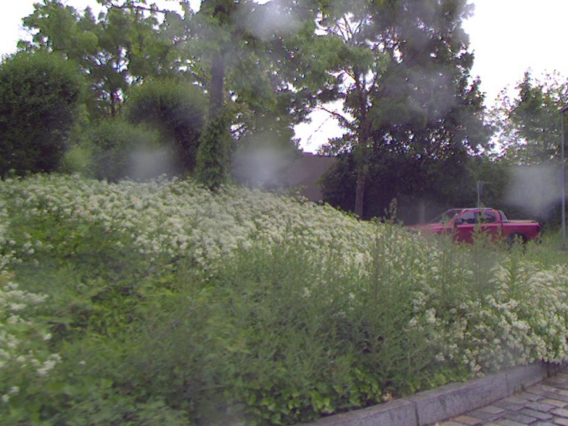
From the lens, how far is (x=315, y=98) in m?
32.2

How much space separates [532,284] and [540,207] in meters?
40.2

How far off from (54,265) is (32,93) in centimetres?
554

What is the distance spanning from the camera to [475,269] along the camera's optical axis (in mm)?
5405

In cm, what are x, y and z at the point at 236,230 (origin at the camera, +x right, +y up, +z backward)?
(-46, -16, -690)

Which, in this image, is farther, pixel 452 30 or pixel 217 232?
pixel 452 30

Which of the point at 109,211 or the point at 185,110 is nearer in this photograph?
the point at 109,211

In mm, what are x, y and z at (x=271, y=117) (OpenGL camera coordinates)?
(-602, 4523, -34929)

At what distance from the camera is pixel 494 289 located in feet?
19.6

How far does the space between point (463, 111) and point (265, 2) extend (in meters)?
27.4

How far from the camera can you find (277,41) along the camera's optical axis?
987 cm

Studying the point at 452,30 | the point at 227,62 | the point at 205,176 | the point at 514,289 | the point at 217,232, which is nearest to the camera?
the point at 514,289

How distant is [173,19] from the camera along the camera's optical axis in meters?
8.64

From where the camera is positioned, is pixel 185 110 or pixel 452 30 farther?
pixel 452 30

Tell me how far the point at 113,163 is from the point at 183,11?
2.27m

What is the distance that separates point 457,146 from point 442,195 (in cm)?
494

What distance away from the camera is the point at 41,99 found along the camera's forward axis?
9.96 metres

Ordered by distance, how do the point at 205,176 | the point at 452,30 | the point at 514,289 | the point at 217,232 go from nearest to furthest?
the point at 514,289, the point at 217,232, the point at 205,176, the point at 452,30

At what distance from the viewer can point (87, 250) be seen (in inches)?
244

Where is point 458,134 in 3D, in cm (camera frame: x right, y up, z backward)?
(862, 372, -3495)

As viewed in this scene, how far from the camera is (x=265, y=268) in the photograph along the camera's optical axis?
18.0 ft

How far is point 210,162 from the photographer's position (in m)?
9.44

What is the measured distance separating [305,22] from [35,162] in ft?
14.8
